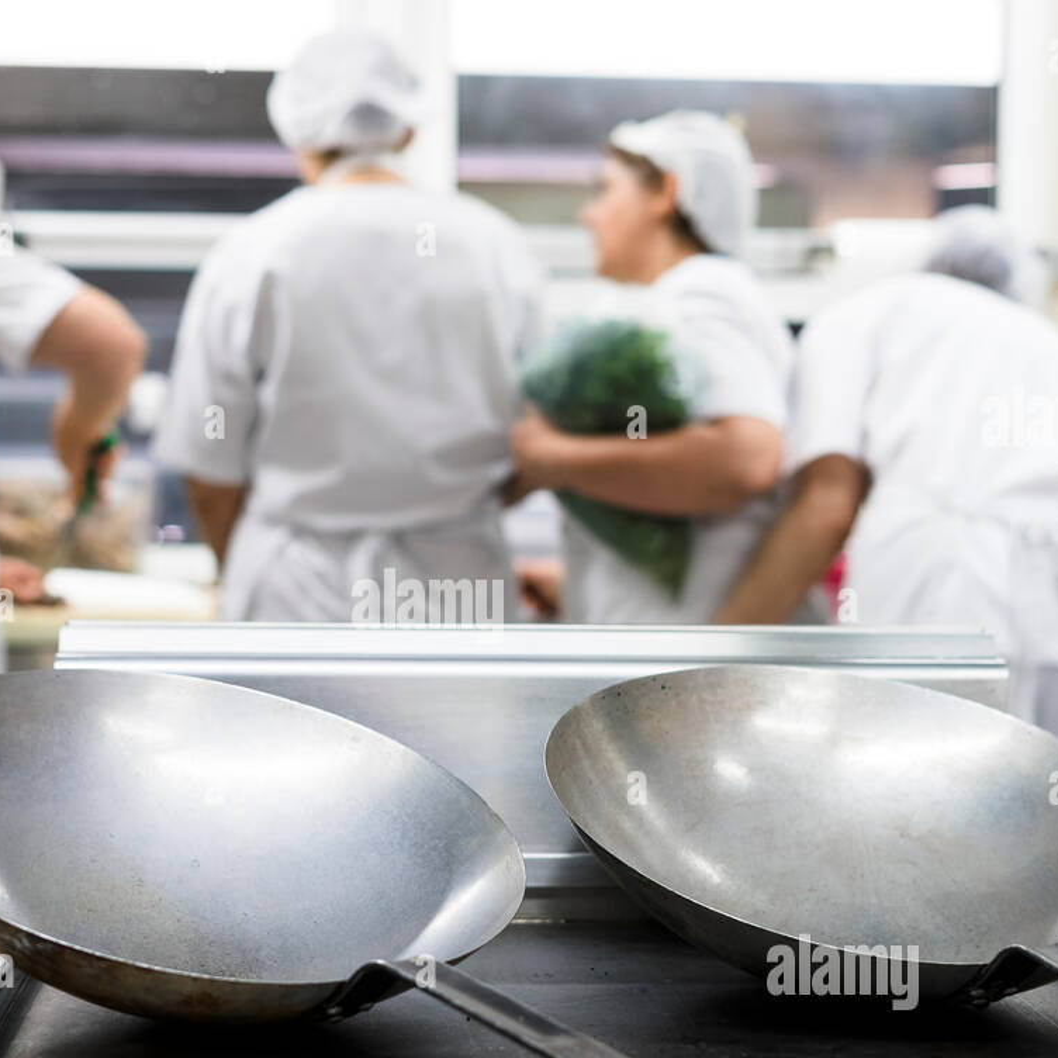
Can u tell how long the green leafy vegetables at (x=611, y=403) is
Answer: Taking its longest dimension, the green leafy vegetables at (x=611, y=403) measures about 35.7 centimeters.
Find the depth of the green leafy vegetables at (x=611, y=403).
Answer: The z-distance from the camera to the green leafy vegetables at (x=611, y=403) is 338.9 centimeters.
